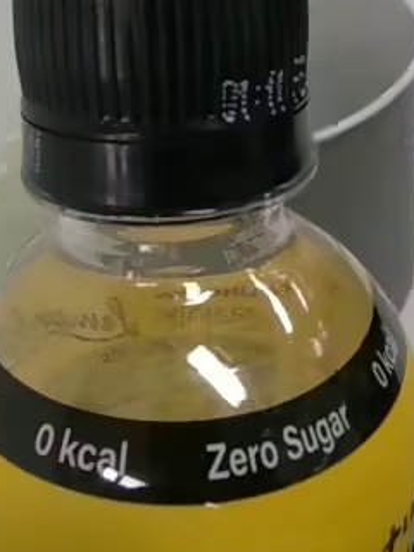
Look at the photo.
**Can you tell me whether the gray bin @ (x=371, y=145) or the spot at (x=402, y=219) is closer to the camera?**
the gray bin @ (x=371, y=145)

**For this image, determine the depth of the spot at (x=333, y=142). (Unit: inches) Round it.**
roughly 15 in

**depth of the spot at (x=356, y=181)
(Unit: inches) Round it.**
roughly 16 in

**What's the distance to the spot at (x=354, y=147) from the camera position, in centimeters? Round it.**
roughly 39 cm

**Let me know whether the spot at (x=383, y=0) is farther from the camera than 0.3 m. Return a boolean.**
true

